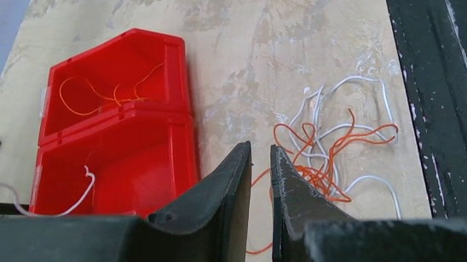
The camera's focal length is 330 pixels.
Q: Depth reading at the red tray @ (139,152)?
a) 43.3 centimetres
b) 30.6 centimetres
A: a)
